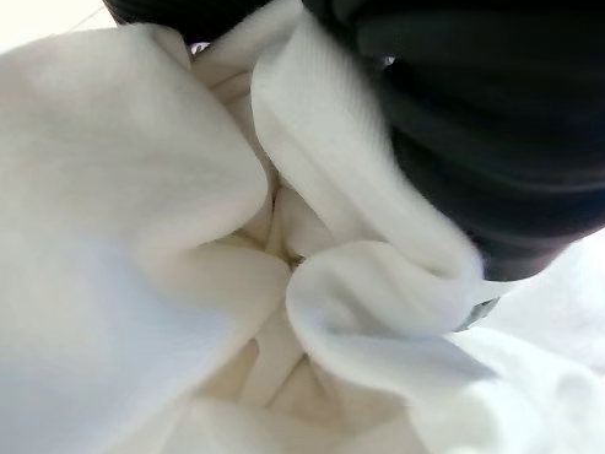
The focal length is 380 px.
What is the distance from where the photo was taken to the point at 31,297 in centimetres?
8.0

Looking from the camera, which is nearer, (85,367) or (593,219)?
(593,219)

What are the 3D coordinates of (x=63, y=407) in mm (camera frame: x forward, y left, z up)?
(78, 52, -39)

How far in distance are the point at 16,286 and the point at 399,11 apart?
0.089 metres

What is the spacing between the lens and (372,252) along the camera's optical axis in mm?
68

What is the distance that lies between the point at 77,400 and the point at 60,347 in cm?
1.2

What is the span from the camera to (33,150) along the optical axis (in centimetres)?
8.2

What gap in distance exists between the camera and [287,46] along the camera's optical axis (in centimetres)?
6.5

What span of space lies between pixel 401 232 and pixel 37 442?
0.087 meters

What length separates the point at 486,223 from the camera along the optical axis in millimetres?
59

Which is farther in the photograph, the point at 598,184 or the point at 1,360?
the point at 1,360

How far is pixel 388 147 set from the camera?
0.203 feet

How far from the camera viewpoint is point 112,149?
0.081 metres

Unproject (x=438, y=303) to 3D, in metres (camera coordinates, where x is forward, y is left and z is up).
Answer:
(0.068, -0.024, -0.014)

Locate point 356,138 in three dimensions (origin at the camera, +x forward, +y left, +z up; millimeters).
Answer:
(62, -9, 14)

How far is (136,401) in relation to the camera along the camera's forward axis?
0.264ft

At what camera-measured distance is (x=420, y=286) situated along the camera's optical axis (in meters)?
0.067

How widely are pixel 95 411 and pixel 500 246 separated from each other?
0.284 ft

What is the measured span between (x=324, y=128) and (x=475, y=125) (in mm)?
23
